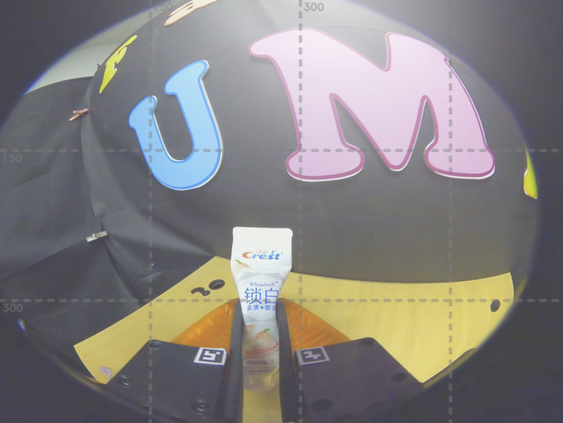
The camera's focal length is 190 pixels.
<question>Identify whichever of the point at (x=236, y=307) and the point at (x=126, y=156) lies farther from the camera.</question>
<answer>point at (x=126, y=156)</answer>
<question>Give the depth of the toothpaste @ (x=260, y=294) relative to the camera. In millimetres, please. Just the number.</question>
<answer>122</answer>
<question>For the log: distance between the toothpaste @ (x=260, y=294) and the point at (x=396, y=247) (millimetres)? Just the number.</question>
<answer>327</answer>
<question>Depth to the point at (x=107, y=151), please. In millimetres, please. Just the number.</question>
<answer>457</answer>
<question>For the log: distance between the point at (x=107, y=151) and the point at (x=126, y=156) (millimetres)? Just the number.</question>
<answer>177</answer>
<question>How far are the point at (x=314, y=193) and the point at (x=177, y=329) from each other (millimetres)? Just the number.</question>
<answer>477</answer>
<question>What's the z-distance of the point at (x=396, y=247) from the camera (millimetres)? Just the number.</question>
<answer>330</answer>
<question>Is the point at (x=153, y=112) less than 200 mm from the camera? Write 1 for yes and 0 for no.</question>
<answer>0</answer>
